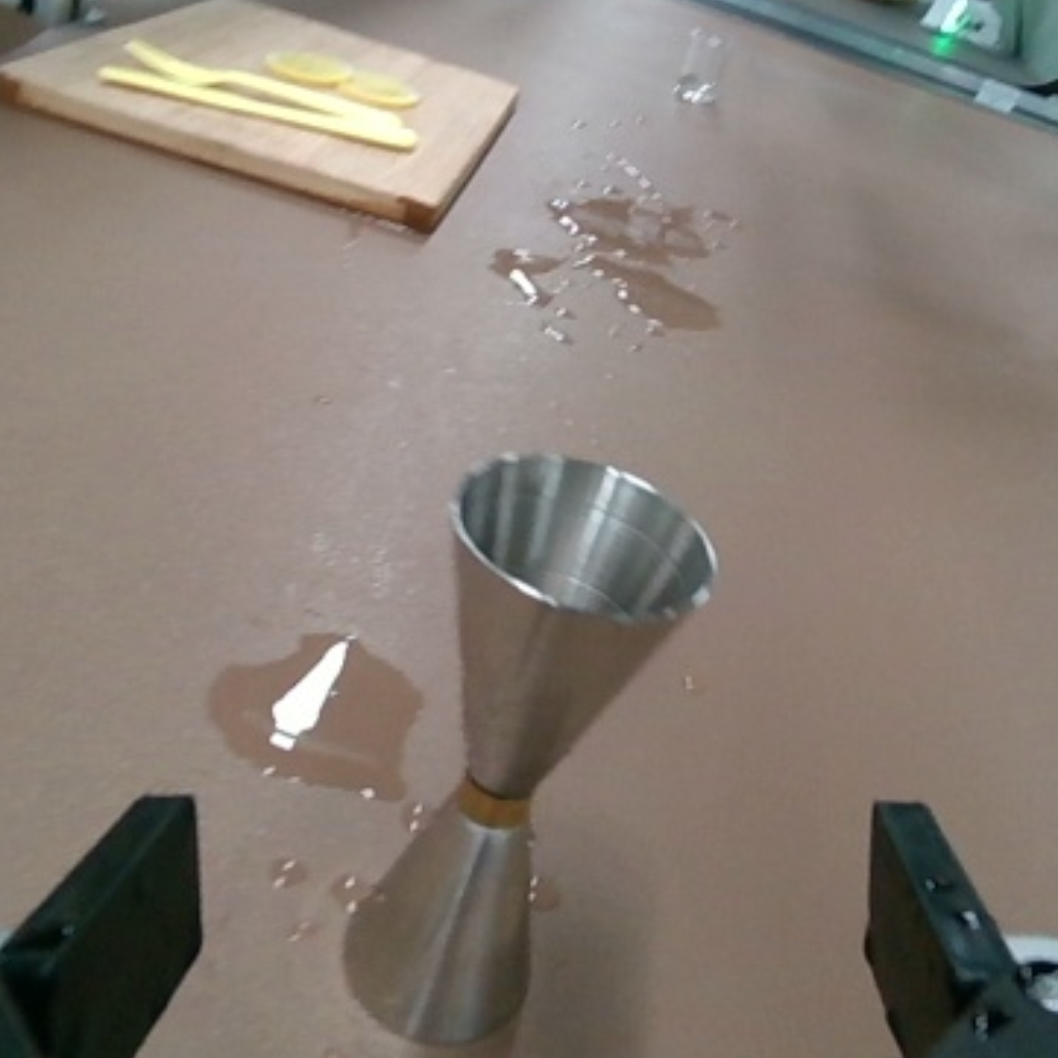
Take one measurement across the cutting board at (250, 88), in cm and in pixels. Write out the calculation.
Actual size: about 24.3 cm
Opposite edges: (85, 38), (480, 159)
Apparent size = sqrt((480 - 85)^2 + (159 - 38)^2) = 413 px
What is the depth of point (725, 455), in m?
0.49
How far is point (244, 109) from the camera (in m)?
0.64
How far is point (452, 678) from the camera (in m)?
0.32
